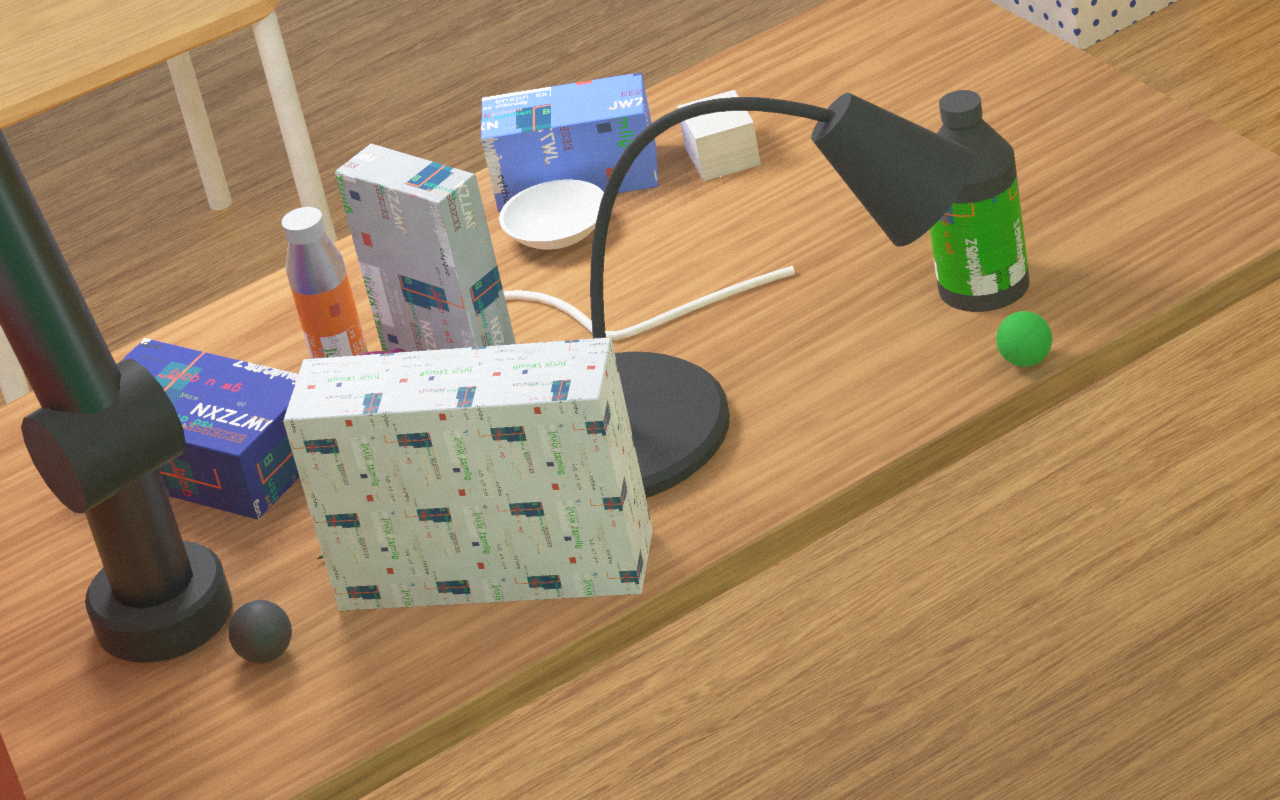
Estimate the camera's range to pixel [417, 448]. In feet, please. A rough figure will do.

~7 feet.

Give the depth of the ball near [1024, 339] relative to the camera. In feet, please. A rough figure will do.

~8 feet.

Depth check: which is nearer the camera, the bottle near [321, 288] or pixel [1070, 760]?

The bottle near [321, 288].

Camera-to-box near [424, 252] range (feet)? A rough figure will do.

~8 feet.

